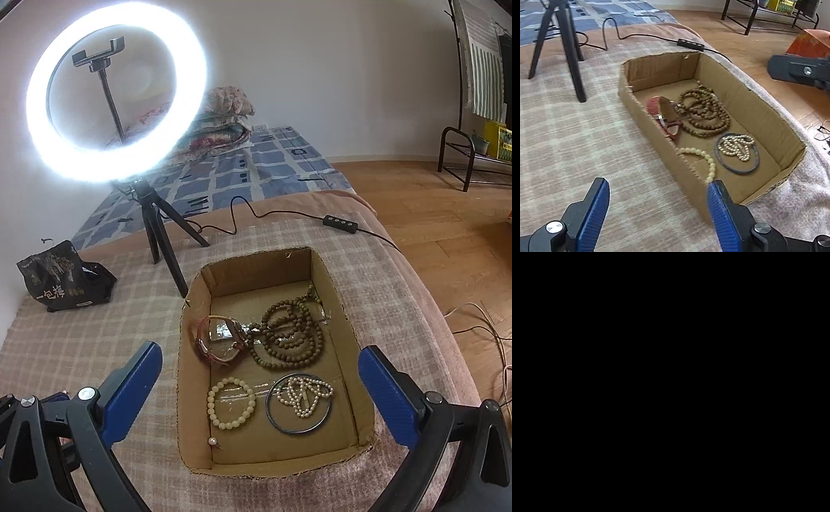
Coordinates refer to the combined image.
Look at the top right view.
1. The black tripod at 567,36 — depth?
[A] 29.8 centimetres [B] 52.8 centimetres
A
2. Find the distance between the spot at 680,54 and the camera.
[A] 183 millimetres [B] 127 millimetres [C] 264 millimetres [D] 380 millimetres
D
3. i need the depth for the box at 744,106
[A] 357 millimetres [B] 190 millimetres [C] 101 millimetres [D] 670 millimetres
A
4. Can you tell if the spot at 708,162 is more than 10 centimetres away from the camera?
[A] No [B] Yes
B
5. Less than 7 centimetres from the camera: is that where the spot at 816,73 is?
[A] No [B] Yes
A
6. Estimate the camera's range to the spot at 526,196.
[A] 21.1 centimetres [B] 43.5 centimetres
A
